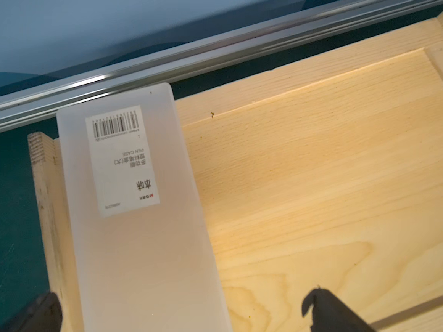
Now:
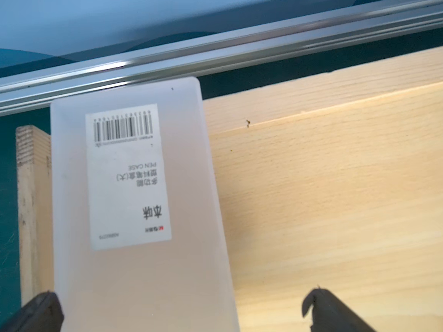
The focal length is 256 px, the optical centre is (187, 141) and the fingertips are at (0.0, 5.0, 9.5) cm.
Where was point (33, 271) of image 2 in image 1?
[53, 244]
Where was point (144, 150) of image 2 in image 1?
[133, 140]
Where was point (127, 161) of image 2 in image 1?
[121, 149]
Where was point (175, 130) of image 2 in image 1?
[156, 123]
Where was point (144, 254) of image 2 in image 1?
[140, 216]
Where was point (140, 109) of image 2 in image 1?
[127, 110]
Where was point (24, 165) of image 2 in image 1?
[38, 163]
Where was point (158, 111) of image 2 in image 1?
[141, 110]
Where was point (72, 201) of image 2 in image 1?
[82, 181]
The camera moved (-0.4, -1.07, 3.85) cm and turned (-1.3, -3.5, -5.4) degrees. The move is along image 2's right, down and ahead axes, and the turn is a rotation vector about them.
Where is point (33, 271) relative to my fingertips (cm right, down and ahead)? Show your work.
In image 1: (53, 244)
Lens distortion: small
Corrected for the turn = (53, 244) rotated by (1.3, 3.5, 5.4) degrees = (65, 223)
Shift in y = 223 - 271 = -48 px
Pixels from centre = 223 - 141 = 82 px
Depth = (focal length × move down - pixels from centre × move ahead) / shift = (256 × (-1.07) - 82 × 3.85) / (-48) = (-273.92 - 315.7) / (-48) = -589.62 / (-48) = 12.3 cm
Right of the camera ≈ -7.4 cm
Down from the camera ≈ 5.9 cm
Offset = (right, down, depth) - fingertips = (-7.4, 5.9, 12.3) - (0.0, 5.0, 9.5) = (-7.4, 0.9, 2.8) cm
Between the fingers? no
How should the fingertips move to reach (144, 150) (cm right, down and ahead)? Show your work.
In image 1: (133, 140)
Lens distortion: small
Corrected for the turn = (133, 140) rotated by (1.3, 3.5, 5.4) degrees = (150, 130)
Shift in y = 130 - 150 = -20 px
Pixels from centre = 130 - 141 = -11 px
Depth = (focal length × move down - pixels from centre × move ahead) / shift = (256 × (-1.07) - (-11) × 3.85) / (-20) = (-273.92 - (-42.35)) / (-20) = -231.57 / (-20) = 11.6 cm
Right of the camera = (x - centre x) × depth / focal length = (144 - 187) × 11.6 / 256 = -1.9 cm
Down from the camera = (y - centre y) × depth / focal length = (150 - 141) × 11.6 / 256 = 0.4 cm
Offset = (right, down, depth) - fingertips = (-1.9, 0.4, 11.6) - (0.0, 5.0, 9.5) = (-1.9, -4.6, 2.1) cm
Between the fingers? no
